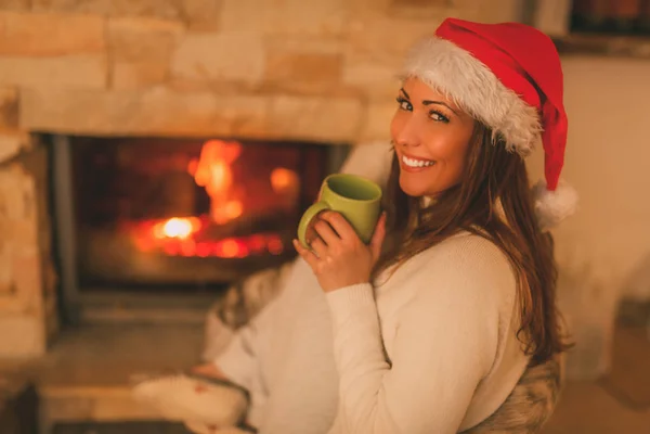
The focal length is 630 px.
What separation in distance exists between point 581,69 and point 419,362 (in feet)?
3.99

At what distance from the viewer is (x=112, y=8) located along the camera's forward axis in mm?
1608

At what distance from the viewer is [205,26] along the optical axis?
164cm

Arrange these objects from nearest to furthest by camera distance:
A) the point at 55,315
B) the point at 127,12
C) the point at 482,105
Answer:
the point at 482,105 → the point at 127,12 → the point at 55,315

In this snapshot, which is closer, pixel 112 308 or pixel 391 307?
pixel 391 307

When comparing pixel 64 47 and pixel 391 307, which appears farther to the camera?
pixel 64 47

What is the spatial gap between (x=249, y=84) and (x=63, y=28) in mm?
490

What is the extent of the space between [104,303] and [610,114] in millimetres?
1681

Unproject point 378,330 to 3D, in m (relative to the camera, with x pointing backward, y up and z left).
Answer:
(-1.07, -0.19, -0.09)

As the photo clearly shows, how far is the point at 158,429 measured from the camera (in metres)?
1.84

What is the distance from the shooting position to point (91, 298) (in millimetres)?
2051

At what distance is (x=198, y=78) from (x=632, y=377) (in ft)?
5.71

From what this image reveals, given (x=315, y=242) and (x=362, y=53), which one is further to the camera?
(x=362, y=53)

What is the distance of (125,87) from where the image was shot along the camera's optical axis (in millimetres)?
1680

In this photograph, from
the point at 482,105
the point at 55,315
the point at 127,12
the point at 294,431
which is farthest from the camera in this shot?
the point at 55,315

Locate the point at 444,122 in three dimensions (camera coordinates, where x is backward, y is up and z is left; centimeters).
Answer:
(-107, 16, -20)

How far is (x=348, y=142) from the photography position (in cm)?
188

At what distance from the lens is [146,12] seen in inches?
63.6

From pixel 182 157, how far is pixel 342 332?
1.17m

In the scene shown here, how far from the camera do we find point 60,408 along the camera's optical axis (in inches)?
70.3

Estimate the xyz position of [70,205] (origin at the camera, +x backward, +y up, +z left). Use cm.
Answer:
(-193, 3, 78)

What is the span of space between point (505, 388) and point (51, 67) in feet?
4.43

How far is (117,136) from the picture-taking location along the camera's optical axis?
1.99 meters
